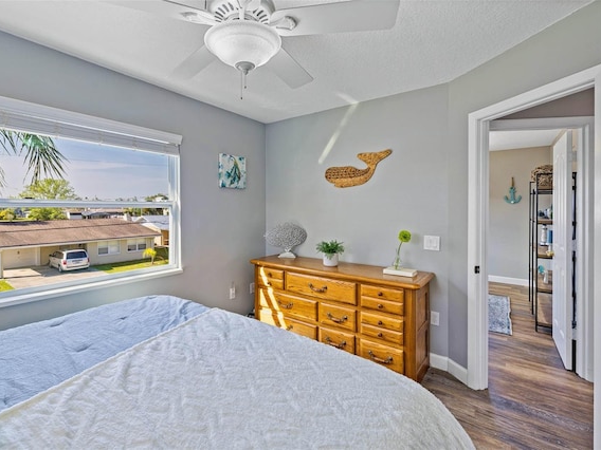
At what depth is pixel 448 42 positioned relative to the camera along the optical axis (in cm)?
184

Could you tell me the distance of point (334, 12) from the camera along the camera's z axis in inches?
44.3

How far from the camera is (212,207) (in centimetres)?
299

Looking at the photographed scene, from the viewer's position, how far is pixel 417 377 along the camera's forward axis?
226 centimetres

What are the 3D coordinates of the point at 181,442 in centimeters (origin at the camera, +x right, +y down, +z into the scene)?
(-32, 59, 81)

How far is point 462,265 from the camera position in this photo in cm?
235

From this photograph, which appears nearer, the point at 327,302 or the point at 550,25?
the point at 550,25

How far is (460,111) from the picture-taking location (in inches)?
91.0

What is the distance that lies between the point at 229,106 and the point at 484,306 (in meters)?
2.89

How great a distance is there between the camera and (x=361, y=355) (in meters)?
2.41

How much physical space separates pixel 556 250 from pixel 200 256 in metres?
3.61

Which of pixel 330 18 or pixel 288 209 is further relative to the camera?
pixel 288 209

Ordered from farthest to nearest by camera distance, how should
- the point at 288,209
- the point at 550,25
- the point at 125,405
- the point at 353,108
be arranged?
the point at 288,209
the point at 353,108
the point at 550,25
the point at 125,405

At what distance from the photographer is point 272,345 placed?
1.32 meters

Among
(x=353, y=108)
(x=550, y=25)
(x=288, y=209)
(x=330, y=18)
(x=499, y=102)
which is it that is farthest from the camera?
(x=288, y=209)

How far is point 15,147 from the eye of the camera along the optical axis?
6.20 ft

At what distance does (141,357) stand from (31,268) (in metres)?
1.39

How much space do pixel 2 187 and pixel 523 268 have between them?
669 cm

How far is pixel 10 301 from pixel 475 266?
311 cm

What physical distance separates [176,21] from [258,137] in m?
1.90

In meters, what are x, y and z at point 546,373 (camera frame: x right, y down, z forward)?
(2.05, 1.24, 2.45)

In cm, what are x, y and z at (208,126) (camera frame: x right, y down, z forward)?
(-91, -98, 294)
